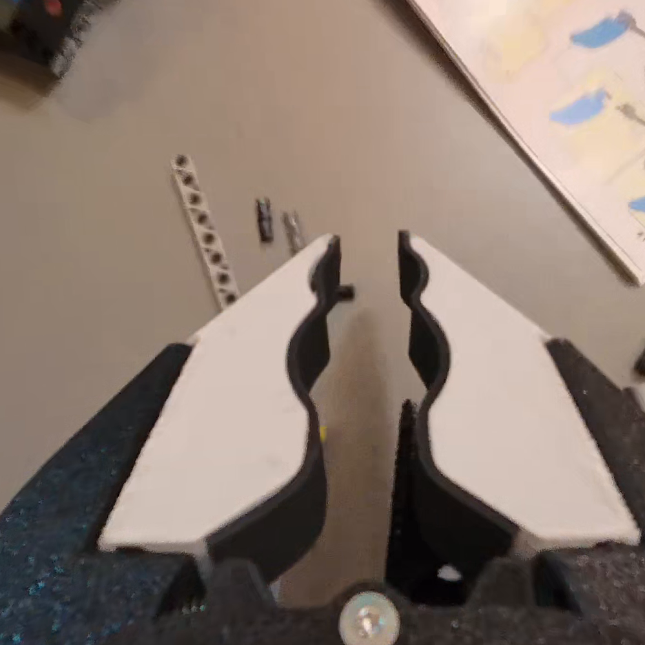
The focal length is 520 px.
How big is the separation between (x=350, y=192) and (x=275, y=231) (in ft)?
0.11

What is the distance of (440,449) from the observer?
0.07 metres

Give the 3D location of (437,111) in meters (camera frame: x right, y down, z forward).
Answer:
(0.046, -0.083, 0.193)

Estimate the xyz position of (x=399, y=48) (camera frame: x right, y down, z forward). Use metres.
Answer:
(0.032, -0.109, 0.196)

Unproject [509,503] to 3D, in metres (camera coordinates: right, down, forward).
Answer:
(0.025, 0.023, 0.066)

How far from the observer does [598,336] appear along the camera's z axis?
17.9 cm

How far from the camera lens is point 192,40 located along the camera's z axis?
0.682ft

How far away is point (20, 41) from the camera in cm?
19.0

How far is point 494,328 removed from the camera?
95mm

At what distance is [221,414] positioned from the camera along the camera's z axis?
0.08m

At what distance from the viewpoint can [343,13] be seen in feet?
0.66

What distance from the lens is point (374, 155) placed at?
19.5cm

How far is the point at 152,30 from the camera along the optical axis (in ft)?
0.69
